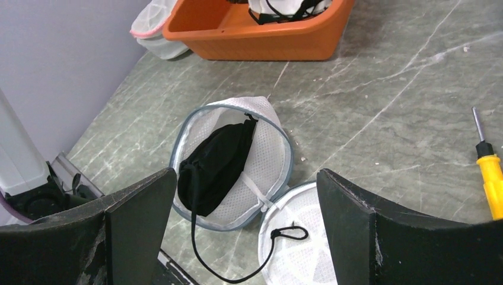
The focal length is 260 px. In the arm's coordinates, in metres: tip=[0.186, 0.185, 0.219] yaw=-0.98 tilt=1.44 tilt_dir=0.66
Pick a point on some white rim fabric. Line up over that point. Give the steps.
White rim fabric: pixel (299, 265)
Where the gripper would land: (329, 239)
Gap right in the picture ≈ -0.035 m
Gap up in the picture ≈ -0.028 m
Picture right, in the arm's axes = (cos(yaw), sin(yaw)) = (cos(-0.98), sin(-0.98)) = (0.557, -0.830)
Picture up, in the arm's axes = (-sin(yaw), cos(yaw)) = (0.830, 0.557)
Move = gap right × picture right + gap up × picture up = -0.035 × (0.557, -0.830) + (-0.028) × (0.830, 0.557) = (-0.043, 0.013) m
Goal = tip + move = (0.186, 0.185) + (-0.043, 0.013) = (0.143, 0.198) m
Distance to move = √((-0.043)² + 0.013²) = 0.045 m
Lined up before the move (within 0.02 m)? 0.045 ≥ 0.02, so no
